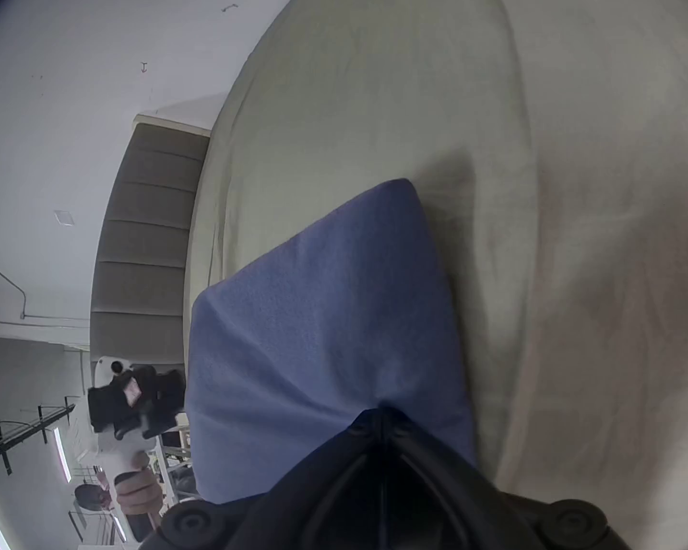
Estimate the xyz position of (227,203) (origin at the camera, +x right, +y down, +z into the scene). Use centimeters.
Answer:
(-17.1, -10.6, 37.3)

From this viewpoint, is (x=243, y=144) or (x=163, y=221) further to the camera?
(x=163, y=221)

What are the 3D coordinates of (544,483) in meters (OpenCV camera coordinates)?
(0.061, 0.065, 0.052)

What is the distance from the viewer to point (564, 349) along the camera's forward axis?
0.190 feet

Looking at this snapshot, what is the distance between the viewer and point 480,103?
0.284 ft

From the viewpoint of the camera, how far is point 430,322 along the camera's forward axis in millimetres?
85

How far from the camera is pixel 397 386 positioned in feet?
0.276

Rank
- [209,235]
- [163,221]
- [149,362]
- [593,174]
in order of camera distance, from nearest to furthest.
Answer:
[593,174] → [209,235] → [149,362] → [163,221]

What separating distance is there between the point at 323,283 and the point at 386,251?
2.8 centimetres

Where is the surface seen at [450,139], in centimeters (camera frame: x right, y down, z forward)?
(4.1, -5.6, 9.7)

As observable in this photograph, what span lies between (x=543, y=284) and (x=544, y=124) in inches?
2.21

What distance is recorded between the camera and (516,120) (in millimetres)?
75

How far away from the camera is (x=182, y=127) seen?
3.253ft

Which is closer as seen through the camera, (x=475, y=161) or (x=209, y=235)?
(x=475, y=161)

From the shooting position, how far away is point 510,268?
7.4 cm

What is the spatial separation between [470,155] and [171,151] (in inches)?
49.15

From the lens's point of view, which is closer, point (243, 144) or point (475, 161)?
point (475, 161)

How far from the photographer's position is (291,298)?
11.7 cm

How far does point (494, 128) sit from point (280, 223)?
0.535 ft

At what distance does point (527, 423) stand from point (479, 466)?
25mm

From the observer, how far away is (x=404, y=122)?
11.8 cm

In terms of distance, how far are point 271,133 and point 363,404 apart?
281 mm

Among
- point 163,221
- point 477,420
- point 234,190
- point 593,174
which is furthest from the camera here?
point 163,221
